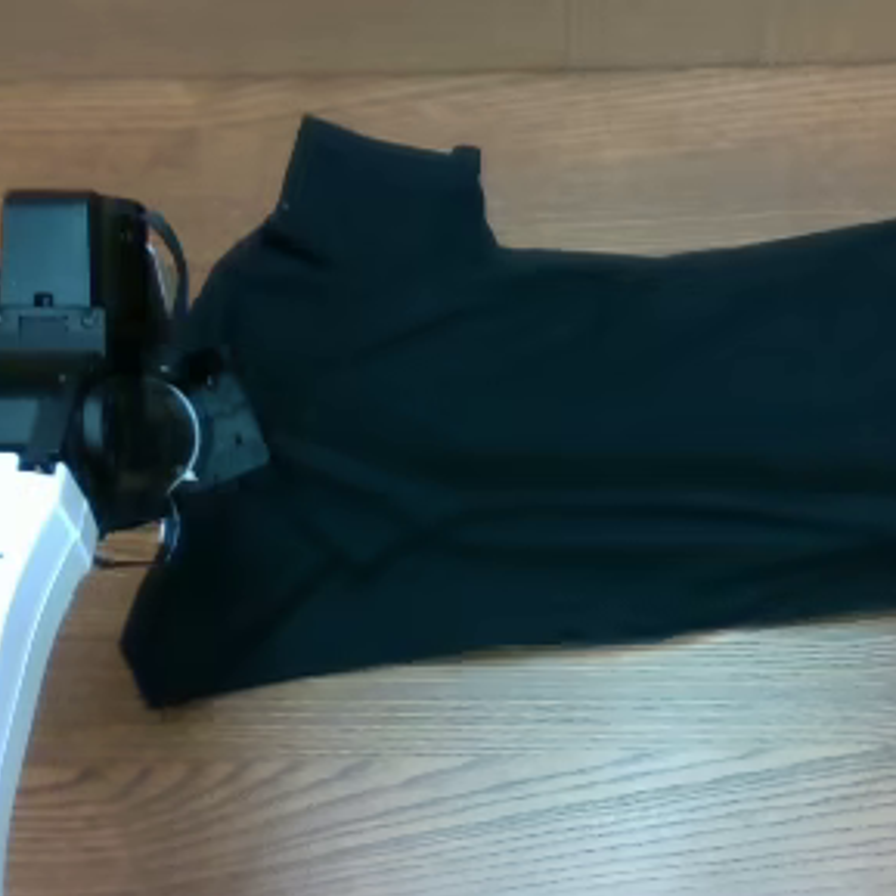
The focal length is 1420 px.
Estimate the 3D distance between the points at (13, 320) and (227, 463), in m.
0.145
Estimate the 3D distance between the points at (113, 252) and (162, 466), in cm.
10.2
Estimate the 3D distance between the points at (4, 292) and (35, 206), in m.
0.037
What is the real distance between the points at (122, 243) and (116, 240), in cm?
0.3
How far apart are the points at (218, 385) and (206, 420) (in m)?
0.018
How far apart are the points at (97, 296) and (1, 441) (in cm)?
10.7
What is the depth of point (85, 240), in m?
0.575
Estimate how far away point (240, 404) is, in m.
0.697
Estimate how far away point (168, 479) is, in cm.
67.2
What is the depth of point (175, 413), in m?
0.662
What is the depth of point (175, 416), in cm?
66.1
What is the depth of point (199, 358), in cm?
69.8
